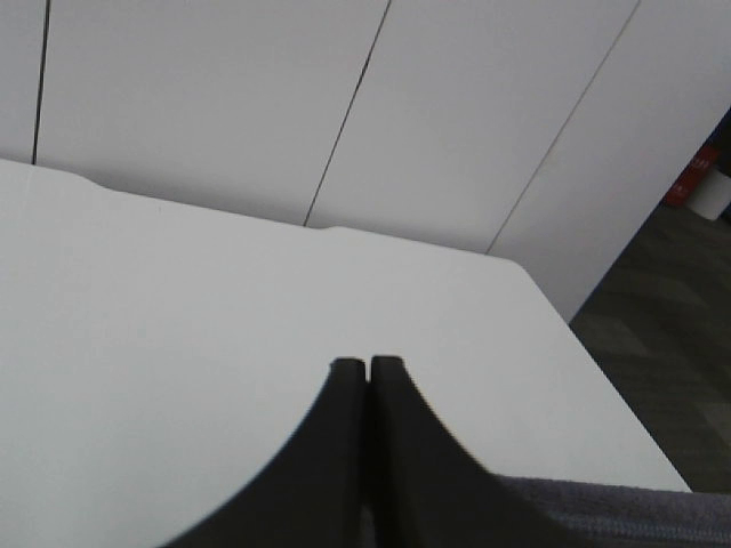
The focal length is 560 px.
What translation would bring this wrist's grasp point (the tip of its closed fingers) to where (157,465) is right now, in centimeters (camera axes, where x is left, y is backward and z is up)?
(18.3, -38.3, -16.0)

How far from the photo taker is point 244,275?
77.0cm

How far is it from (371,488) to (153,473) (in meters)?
0.457

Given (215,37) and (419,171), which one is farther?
(419,171)

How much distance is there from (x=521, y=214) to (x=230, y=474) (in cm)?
78.7

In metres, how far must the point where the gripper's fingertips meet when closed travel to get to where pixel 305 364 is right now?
0.568

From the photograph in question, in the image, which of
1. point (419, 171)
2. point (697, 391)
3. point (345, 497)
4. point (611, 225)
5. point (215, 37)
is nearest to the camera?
point (345, 497)

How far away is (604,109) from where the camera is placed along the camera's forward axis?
40.35 inches

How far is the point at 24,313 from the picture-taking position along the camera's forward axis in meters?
0.583

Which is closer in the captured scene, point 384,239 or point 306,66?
point 306,66

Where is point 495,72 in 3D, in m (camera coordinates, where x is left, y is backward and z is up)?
(-0.211, -0.909, 0.284)

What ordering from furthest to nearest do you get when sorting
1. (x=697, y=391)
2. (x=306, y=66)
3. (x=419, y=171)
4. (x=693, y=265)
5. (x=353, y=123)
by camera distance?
(x=693, y=265)
(x=697, y=391)
(x=419, y=171)
(x=353, y=123)
(x=306, y=66)

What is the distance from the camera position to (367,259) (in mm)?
924

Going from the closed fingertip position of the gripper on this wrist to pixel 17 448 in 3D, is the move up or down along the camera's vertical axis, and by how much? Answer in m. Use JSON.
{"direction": "down", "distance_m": 0.133}

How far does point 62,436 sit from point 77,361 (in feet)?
0.289

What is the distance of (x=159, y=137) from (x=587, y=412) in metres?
0.731

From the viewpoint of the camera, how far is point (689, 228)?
4621 mm

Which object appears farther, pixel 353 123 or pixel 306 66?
pixel 353 123

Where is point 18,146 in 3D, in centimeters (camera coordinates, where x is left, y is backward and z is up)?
(46.9, -77.5, 14.0)

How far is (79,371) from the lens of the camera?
55.2cm

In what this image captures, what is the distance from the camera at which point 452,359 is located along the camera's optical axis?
0.795m

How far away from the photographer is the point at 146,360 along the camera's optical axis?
0.593m

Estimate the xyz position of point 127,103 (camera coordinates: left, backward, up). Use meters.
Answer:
(0.323, -0.776, 0.199)

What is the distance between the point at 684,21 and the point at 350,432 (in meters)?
1.123

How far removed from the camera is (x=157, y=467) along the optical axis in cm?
50.3

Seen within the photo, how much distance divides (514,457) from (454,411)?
8.7cm

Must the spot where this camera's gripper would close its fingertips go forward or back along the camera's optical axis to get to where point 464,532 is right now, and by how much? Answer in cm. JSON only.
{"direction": "back", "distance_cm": 6.0}
